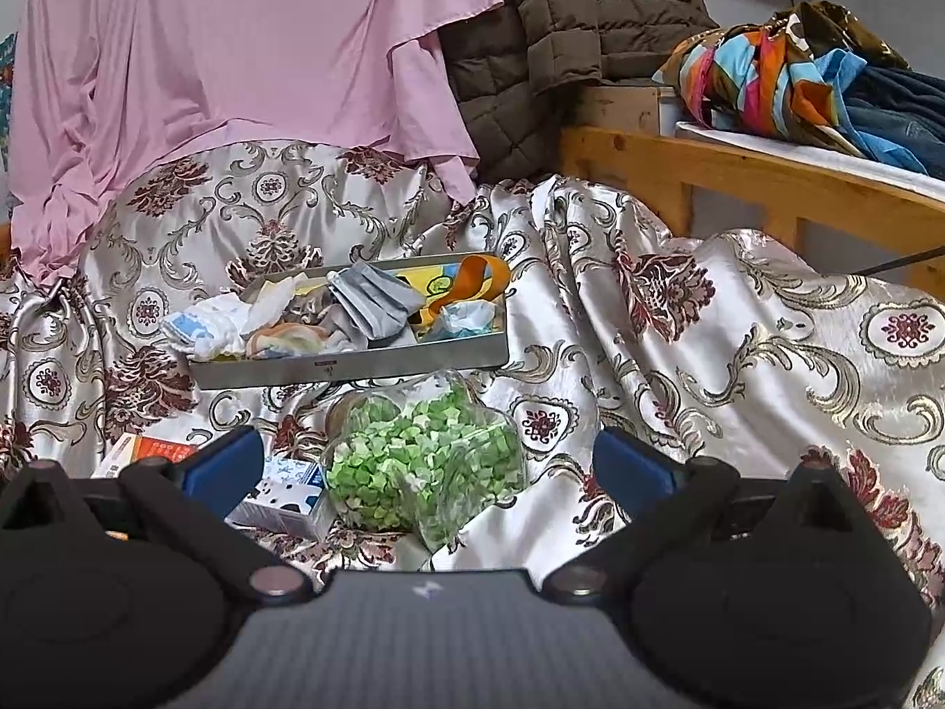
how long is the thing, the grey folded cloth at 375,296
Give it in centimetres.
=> 9.8 cm.
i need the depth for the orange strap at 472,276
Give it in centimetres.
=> 57.3 cm.
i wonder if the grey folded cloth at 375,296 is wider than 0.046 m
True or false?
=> True.
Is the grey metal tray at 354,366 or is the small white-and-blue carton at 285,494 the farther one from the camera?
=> The grey metal tray.
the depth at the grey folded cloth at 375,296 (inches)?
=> 21.5 in.
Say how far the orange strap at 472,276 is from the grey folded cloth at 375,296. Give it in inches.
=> 4.4 in.
